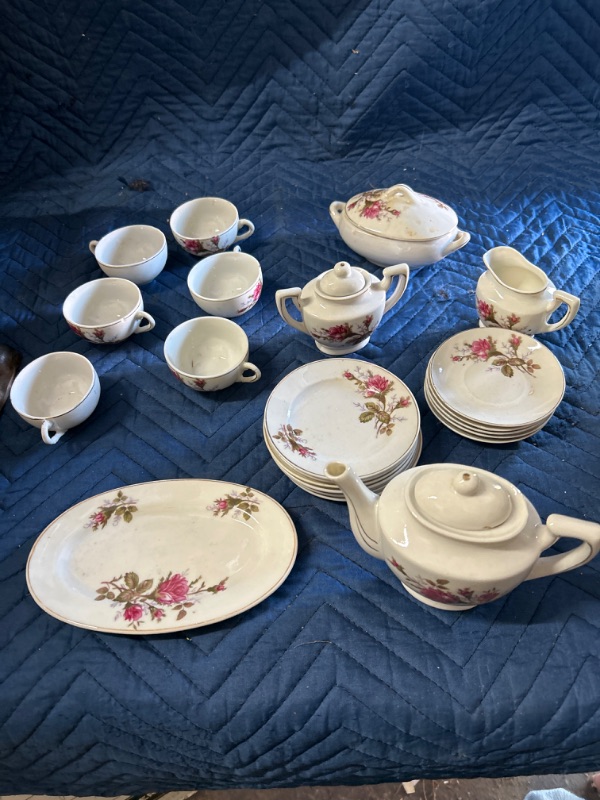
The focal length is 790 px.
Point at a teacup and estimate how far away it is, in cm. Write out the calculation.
Location: (209, 354)
Edge pixels: (165, 342), (258, 368)
Apparent size = sqrt((258 - 165)**2 + (368 - 342)**2) = 97 px
Actual size ~ 7.5 cm
Depth = focal length * actual size / apparent size = 790 * 7.5 / 97 = 61.1 cm
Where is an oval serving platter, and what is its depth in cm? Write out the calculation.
Location: (161, 557)
Edge pixels: (27, 577), (295, 537)
Apparent size = sqrt((295 - 27)**2 + (577 - 537)**2) = 271 px
Actual size ~ 17.4 cm
Depth = focal length * actual size / apparent size = 790 * 17.4 / 271 = 50.7 cm
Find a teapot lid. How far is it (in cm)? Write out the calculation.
Location: (467, 503)
Edge pixels: (407, 487), (526, 518)
Apparent size = sqrt((526 - 407)**2 + (518 - 487)**2) = 123 px
Actual size ~ 6.5 cm
Depth = focal length * actual size / apparent size = 790 * 6.5 / 123 = 41.7 cm
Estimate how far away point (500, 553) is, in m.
0.420
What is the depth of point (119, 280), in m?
0.677
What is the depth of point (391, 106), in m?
0.815
